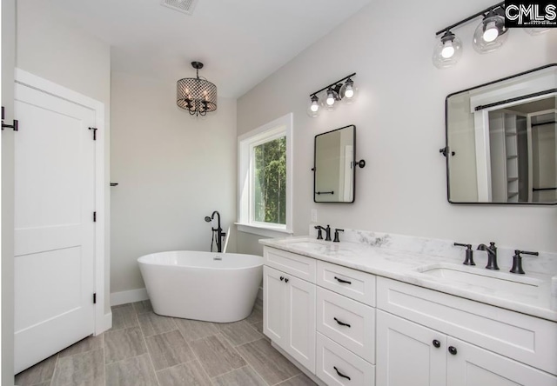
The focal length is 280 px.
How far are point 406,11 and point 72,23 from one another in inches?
104

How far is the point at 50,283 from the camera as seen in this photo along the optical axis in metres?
2.20

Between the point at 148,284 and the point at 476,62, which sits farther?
the point at 148,284

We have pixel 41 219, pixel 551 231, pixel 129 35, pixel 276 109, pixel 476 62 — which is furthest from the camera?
pixel 276 109

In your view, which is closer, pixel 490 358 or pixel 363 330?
pixel 490 358

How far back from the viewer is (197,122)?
12.6ft

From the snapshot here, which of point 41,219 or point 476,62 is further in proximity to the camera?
point 41,219

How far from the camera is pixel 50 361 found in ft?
7.02

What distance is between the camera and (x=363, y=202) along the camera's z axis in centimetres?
215

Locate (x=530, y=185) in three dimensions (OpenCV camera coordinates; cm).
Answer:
(118, -3, 132)

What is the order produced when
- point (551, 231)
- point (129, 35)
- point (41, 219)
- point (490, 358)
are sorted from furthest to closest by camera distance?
point (129, 35) > point (41, 219) > point (551, 231) > point (490, 358)

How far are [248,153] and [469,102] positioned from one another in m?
2.94

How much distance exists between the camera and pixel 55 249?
2.23 m

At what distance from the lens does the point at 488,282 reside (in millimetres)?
1323

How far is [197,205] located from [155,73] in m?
1.71

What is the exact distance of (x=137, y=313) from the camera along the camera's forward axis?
3.04 metres

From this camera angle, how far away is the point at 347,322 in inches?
62.7

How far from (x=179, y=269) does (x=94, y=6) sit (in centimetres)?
235

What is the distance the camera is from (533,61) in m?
1.31

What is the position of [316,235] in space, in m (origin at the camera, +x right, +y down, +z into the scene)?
(0.35, 0.39, 2.59)

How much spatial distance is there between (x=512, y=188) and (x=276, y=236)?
2206 mm

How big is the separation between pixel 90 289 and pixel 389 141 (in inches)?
111

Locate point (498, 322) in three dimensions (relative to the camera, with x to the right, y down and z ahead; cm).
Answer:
(78, 46, 99)
